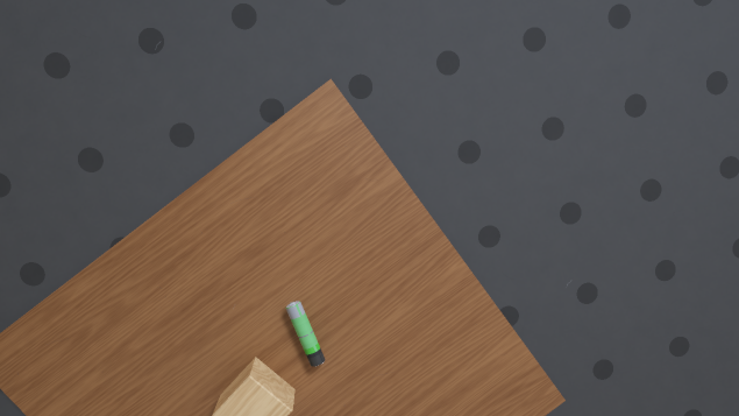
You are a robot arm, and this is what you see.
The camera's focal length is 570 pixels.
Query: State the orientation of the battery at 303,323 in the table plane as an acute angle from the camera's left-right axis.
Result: 69°.
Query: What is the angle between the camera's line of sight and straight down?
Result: 7°.
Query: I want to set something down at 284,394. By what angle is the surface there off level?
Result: 90°.
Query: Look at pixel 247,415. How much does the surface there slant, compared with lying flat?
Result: 0°.
